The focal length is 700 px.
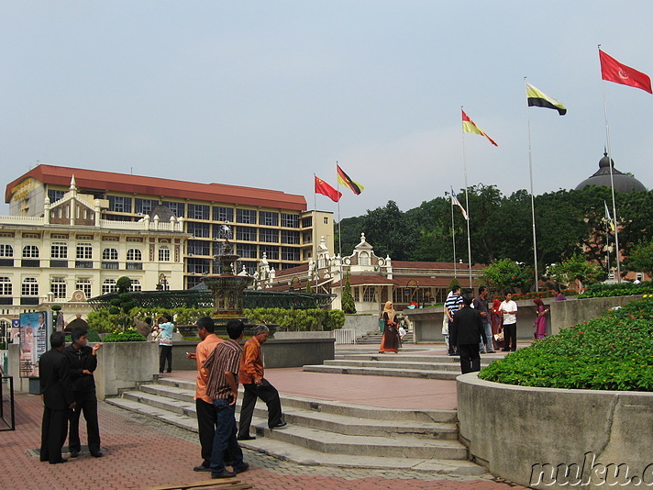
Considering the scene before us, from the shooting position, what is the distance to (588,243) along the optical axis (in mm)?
60096

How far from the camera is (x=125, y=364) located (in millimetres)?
16982

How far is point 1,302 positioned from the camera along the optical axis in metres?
72.9

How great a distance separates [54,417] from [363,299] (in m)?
49.9

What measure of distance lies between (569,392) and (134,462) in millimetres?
5551

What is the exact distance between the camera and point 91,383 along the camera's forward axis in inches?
386

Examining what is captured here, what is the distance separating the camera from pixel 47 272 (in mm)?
75518

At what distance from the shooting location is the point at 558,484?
265 inches

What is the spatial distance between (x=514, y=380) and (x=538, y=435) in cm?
100

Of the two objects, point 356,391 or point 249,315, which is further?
point 249,315

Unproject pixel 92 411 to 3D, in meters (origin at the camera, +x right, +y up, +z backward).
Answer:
(-3.24, -2.30, -9.68)

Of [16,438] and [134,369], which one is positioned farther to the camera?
[134,369]

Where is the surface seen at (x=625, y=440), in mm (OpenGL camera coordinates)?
(2746, -1796, -6407)

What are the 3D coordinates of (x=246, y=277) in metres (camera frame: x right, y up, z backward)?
(-2.75, -1.12, -23.98)

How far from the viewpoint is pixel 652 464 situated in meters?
6.22

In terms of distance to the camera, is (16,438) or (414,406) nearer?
(414,406)

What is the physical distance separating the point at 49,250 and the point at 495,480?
249 ft

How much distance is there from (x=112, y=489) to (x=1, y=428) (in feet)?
21.3

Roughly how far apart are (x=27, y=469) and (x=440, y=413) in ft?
17.5

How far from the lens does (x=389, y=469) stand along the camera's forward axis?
7959 mm

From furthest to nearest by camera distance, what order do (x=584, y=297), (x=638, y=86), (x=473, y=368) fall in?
(x=638, y=86) → (x=584, y=297) → (x=473, y=368)

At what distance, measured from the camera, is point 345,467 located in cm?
816

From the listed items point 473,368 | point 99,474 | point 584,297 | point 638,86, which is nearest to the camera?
point 99,474
